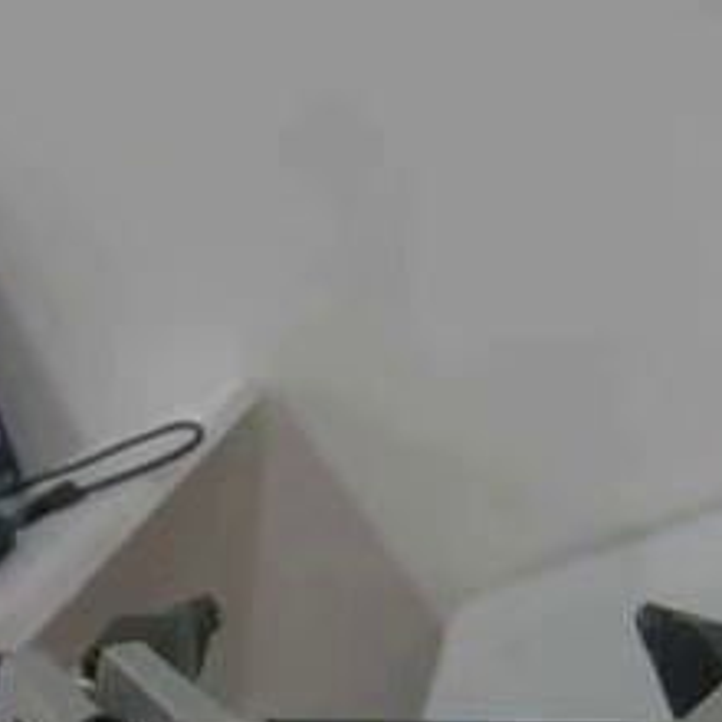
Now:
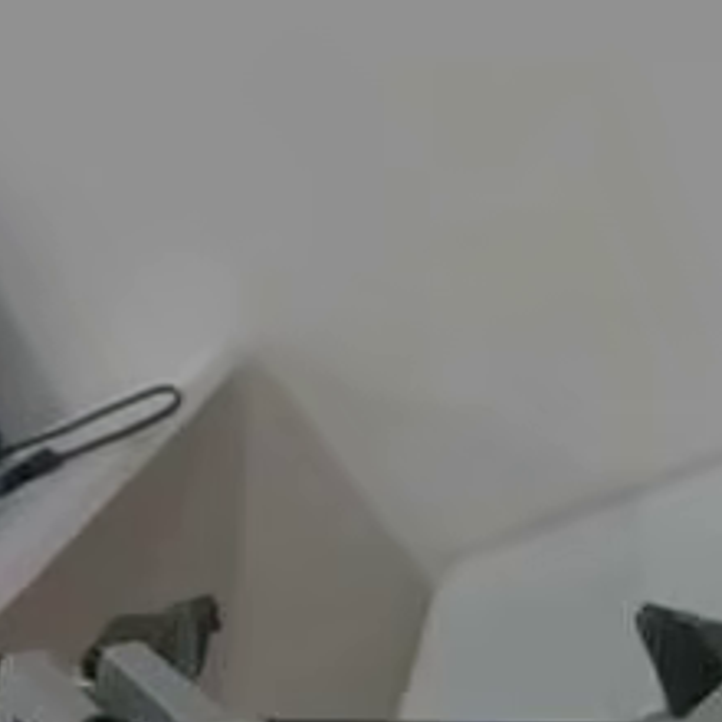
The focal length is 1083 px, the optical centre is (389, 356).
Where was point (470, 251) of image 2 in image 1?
[486, 292]
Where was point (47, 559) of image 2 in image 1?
[70, 593]
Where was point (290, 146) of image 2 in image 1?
[310, 187]
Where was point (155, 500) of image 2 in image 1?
[172, 531]
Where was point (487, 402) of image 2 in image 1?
[500, 440]
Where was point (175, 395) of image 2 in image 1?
[196, 431]
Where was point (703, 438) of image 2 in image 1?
[714, 479]
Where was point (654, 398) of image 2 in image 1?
[666, 439]
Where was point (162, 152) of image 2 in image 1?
[185, 191]
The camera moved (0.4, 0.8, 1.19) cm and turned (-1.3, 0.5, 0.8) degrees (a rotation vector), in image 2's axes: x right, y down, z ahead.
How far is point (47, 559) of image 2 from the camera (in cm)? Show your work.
In image 1: (70, 593)
Lens distortion: small
Without the rotation = (70, 593) rotated by (1.3, -0.5, -0.8) degrees = (64, 572)
Shift in x = 64 − 47 = 17 px
Pixels from centre = 64 − 389 = -325 px
Depth = (focal length × move right − pixels from centre × move ahead) / shift = (1083 × 0.4 − (-325) × 1.19) / 17 = (433.2 − (-386.75)) / 17 = 819.95 / 17 = 48.2 cm
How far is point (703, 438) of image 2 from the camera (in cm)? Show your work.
In image 1: (714, 479)
Lens distortion: small
Without the rotation = (714, 479) rotated by (1.3, -0.5, -0.8) degrees = (705, 449)
Shift in y = 449 − 438 = 11 px
Pixels from centre = 449 − 356 = 93 px
Depth = (focal length × move down − pixels from centre × move ahead) / shift = (1083 × 0.8 − 93 × 1.19) / 11 = (866.4 − 110.67) / 11 = 755.73 / 11 = 68.7 cm
